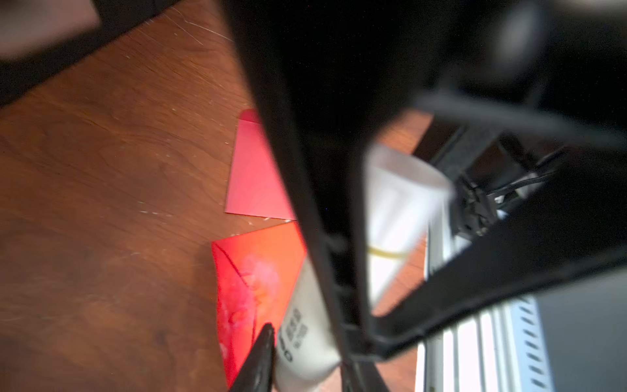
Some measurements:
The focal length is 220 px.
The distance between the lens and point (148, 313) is 15.7 centimeters.
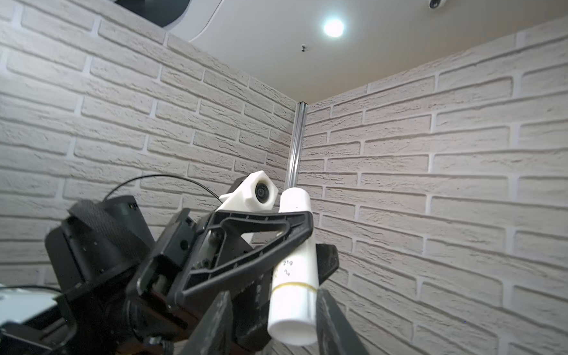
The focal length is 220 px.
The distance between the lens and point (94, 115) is 51.4 centimeters.
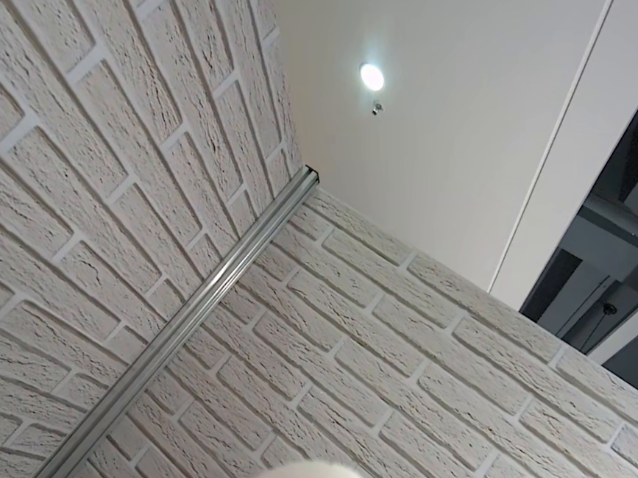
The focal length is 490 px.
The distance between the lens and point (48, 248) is 55.5 centimeters.
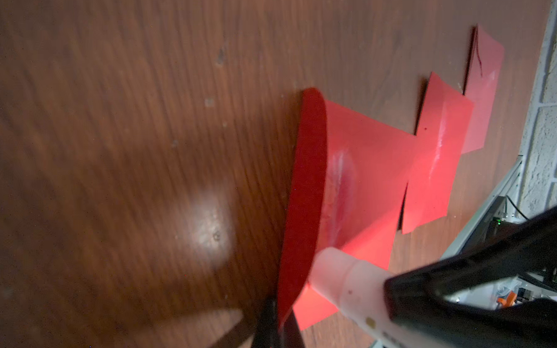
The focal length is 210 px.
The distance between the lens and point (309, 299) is 10.4 centimeters.
